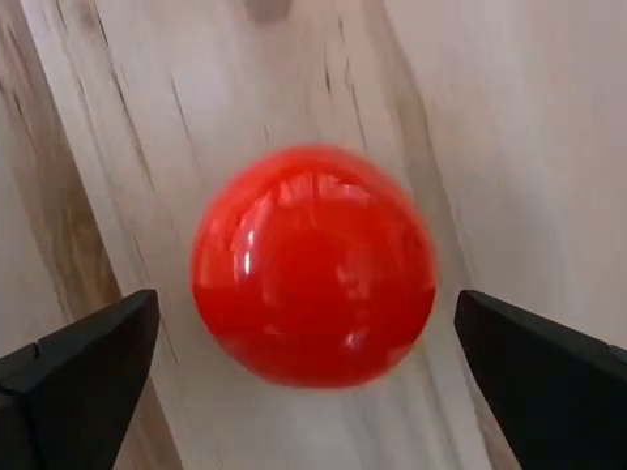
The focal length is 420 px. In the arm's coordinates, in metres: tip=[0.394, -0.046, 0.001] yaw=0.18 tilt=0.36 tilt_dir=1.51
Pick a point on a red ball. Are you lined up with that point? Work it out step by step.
Red ball: pixel (315, 274)
Spot straight below the gripper: (317, 312)
Error right in the picture ≈ -0.005 m
Error up in the picture ≈ 0.012 m
Picture right, in the arm's axes = (cos(yaw), sin(yaw)) = (cos(0.18), sin(0.18)) = (0.984, 0.179)
Picture up, in the arm's axes = (-sin(yaw), cos(yaw)) = (-0.179, 0.984)
Move = error right * picture right + error up * picture up = -0.005 * (0.984, 0.179) + 0.012 * (-0.179, 0.984) = (-0.007, 0.011) m
New position = tip + move = (0.394, -0.046) + (-0.007, 0.011) = (0.387, -0.035) m
Distance to move = sqrt((-0.007)^2 + 0.011^2) = 0.013 m
Lined up (within 0.02 m)? 0.013 < 0.02, so yes
